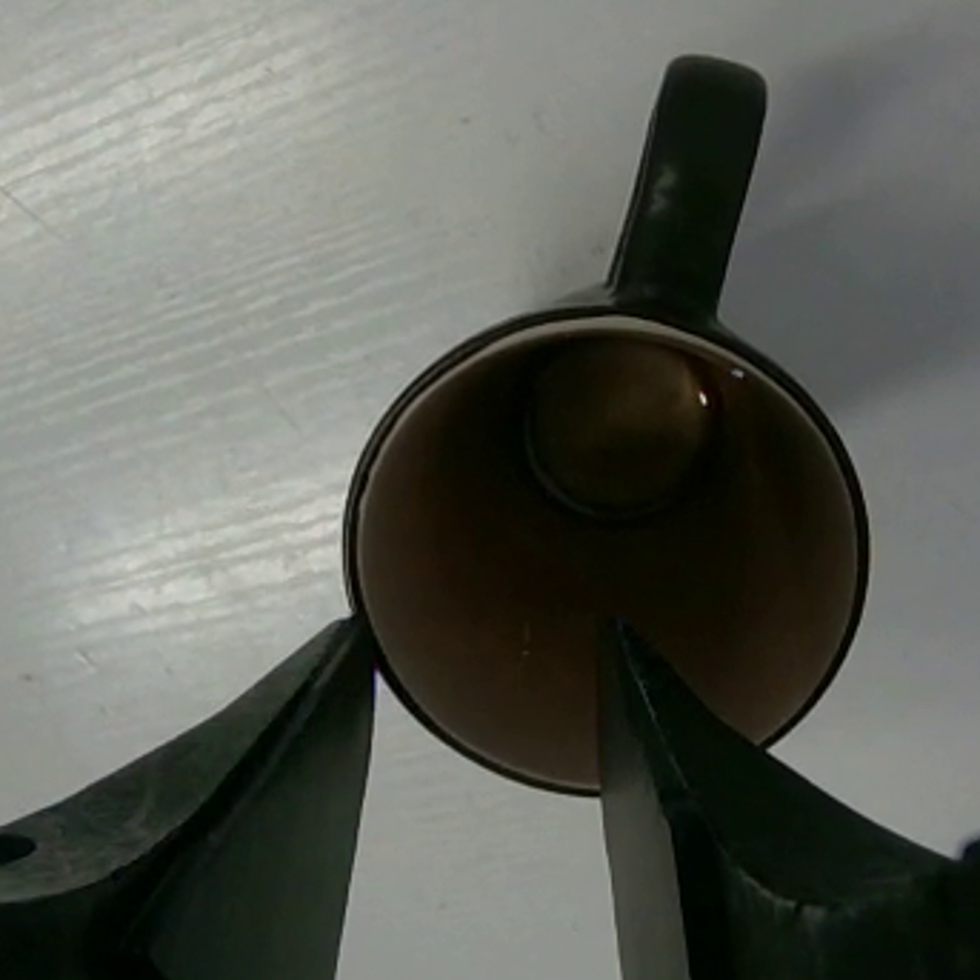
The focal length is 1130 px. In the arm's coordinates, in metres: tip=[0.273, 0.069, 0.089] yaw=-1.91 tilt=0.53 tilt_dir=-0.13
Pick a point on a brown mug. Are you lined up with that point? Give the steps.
Brown mug: pixel (601, 461)
Going straight down, the gripper lands at: (538, 486)
Error right in the picture ≈ 0.012 m
Error up in the picture ≈ 0.003 m
Picture right, in the arm's axes = (cos(yaw), sin(yaw)) = (cos(-1.91), sin(-1.91)) = (-0.333, -0.943)
Picture up, in the arm's axes = (-sin(yaw), cos(yaw)) = (0.943, -0.333)
Move = error right × picture right + error up × picture up = 0.012 × (-0.333, -0.943) + 0.003 × (0.943, -0.333) = (-0.001, -0.012) m
Target = tip + move = (0.273, 0.069) + (-0.001, -0.012) = (0.272, 0.057) m
Length of the move = √((-0.001)² + (-0.012)²) = 0.012 m
Lined up (within 0.02 m)? 0.012 < 0.02, so yes
